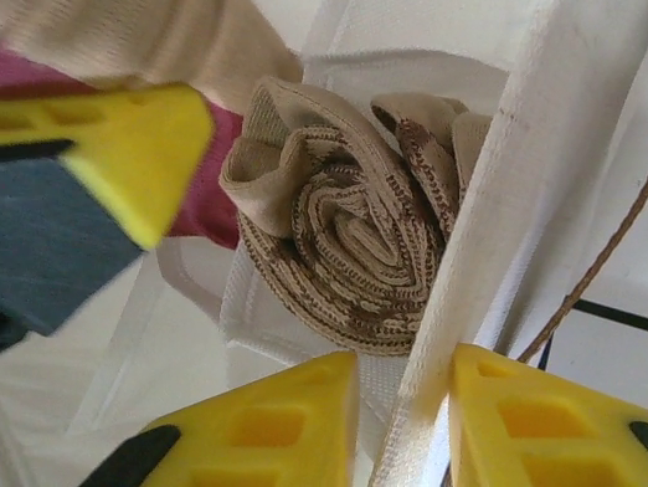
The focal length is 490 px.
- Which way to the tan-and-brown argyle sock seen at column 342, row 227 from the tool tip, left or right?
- Left
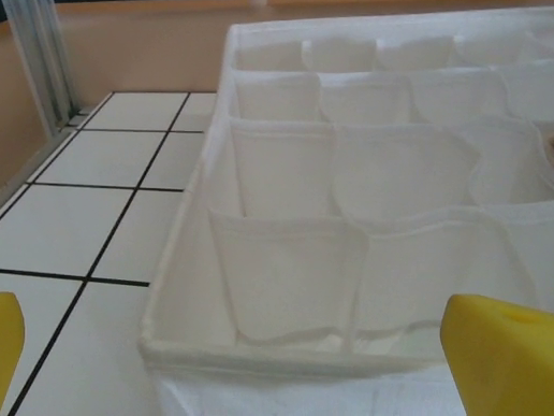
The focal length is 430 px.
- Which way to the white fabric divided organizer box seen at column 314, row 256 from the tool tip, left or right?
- Right
